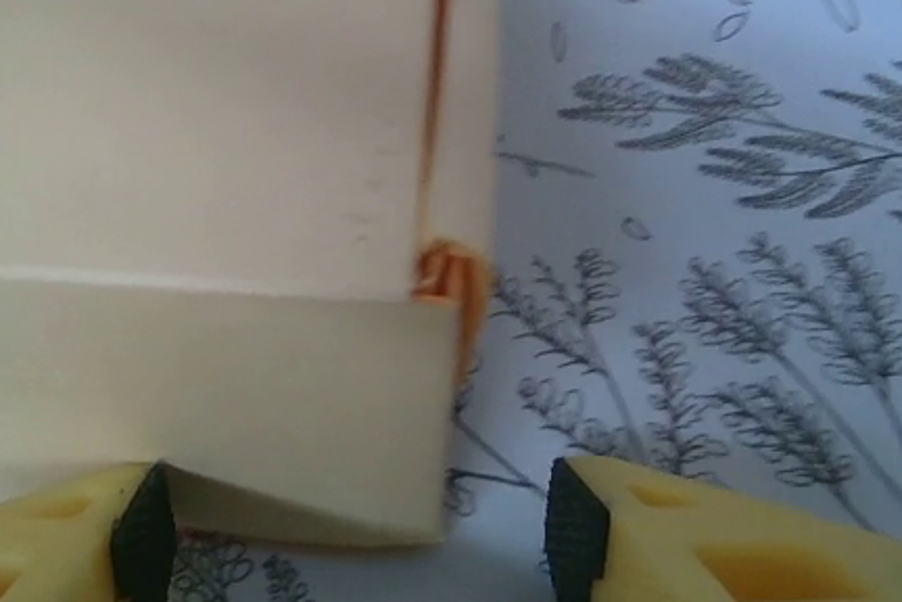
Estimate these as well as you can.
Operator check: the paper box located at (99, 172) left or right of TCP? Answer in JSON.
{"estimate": "left"}
